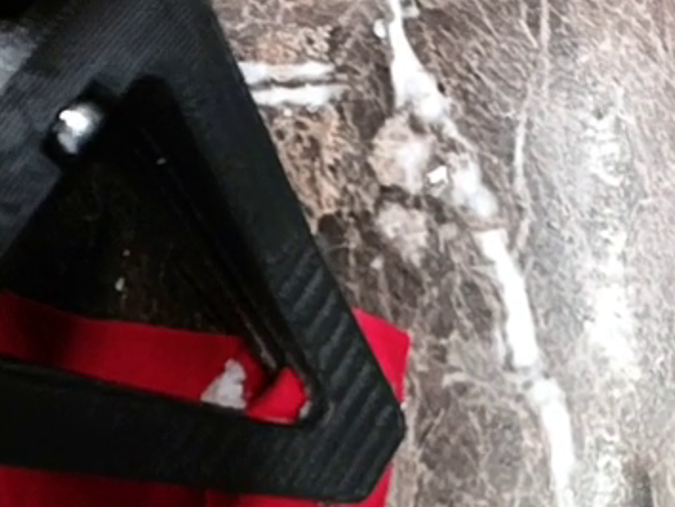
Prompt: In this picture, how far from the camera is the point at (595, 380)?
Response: 10.6 cm

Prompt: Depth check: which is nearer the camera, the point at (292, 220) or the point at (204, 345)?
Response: the point at (292, 220)

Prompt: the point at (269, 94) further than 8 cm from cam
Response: yes

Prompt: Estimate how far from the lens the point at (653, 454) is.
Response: 10.3 cm

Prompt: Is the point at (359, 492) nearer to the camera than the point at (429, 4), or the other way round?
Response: the point at (359, 492)

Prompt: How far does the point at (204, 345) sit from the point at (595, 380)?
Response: 6.8 cm

